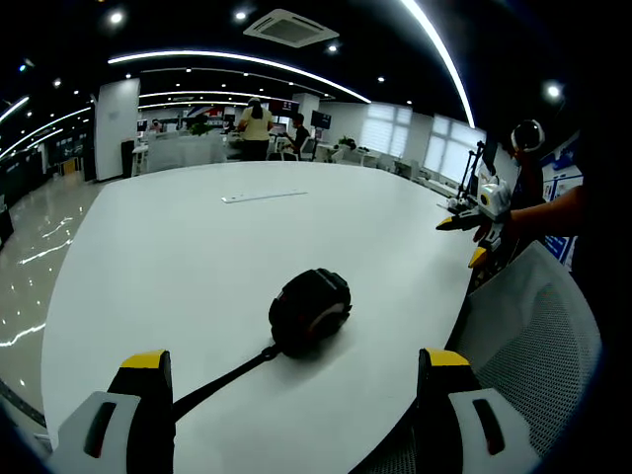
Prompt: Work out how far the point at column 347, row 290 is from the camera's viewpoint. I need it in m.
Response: 0.210 meters.

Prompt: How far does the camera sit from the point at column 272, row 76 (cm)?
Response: 425.8 centimeters.

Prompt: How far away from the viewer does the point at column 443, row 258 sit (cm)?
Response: 43.4 centimeters.

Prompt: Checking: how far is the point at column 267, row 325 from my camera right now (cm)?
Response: 23.8 centimeters.

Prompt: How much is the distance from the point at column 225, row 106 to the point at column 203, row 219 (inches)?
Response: 294.6 inches.

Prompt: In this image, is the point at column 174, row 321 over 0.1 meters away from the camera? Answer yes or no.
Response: Yes.

